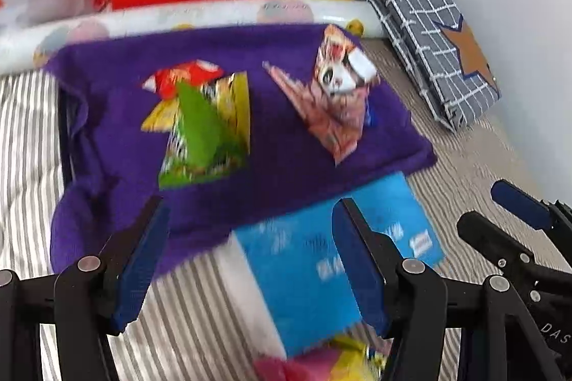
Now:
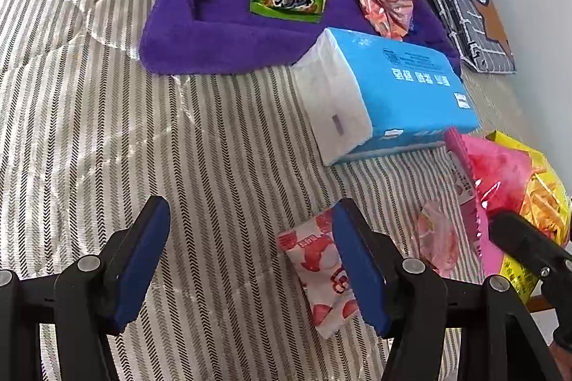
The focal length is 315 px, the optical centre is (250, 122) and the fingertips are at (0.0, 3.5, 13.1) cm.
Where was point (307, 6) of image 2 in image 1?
[224, 166]
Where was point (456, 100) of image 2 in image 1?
[411, 249]
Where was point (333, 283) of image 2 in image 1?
out of view
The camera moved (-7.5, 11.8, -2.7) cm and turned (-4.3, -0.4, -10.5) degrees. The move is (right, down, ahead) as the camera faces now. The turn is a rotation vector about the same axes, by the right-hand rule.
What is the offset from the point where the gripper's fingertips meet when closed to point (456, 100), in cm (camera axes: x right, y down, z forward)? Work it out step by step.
In image 1: (411, 249)
Lens distortion: too large to triangulate
Depth by eye ≈ 22.8 cm
Right of the camera ≈ 17.6 cm
Down from the camera ≈ -1.9 cm
From the fingertips = (right, down, depth) - fingertips = (17.6, -1.9, 22.8) - (0.0, 3.5, 13.1) = (17.6, -5.4, 9.7) cm
Would closing now pinch that exact spot? no
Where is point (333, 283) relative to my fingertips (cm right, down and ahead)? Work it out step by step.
In image 1: out of view, so can't triangulate
Depth by eye ≈ 15.8 cm
Right of the camera ≈ 4.7 cm
Down from the camera ≈ 9.2 cm
From the fingertips = (right, down, depth) - fingertips = (4.7, 9.2, 15.8) - (0.0, 3.5, 13.1) = (4.7, 5.7, 2.7) cm
Would closing now pinch that exact spot? no
